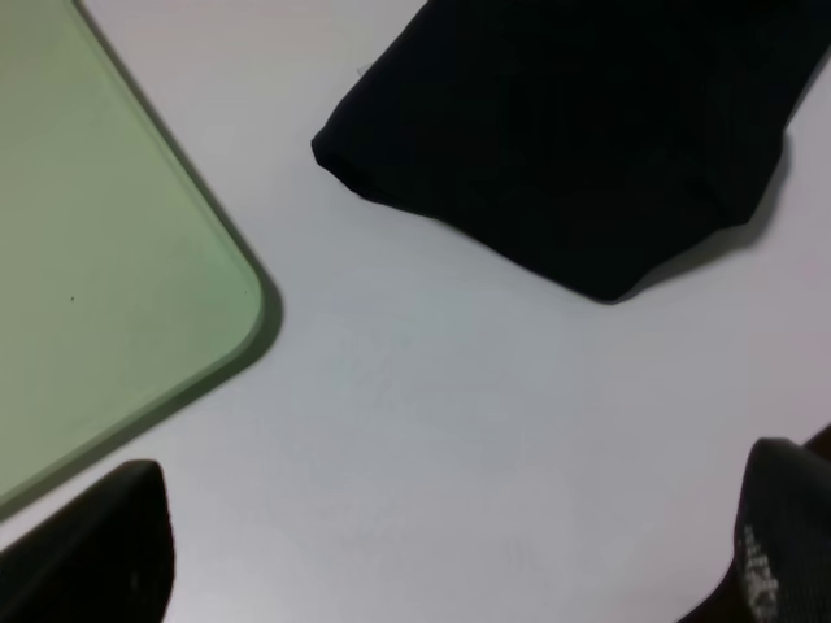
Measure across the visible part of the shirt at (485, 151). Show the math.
True size ~ 23.3 cm
Endpoints: (313, 151), (781, 151)
Size in the image = 781 - 313 = 468 px
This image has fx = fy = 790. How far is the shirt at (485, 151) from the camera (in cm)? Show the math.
Distance from the camera = focal length * true size / size in the image = 790 * 23.3 / 468 = 39.3 cm
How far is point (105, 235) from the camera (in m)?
0.44
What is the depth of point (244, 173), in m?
0.45
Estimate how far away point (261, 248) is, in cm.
42.6
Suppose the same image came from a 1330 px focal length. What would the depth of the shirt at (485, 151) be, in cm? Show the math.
Distance from the camera = focal length * true size / size in the image = 1330 * 23.3 / 468 = 66.2 cm
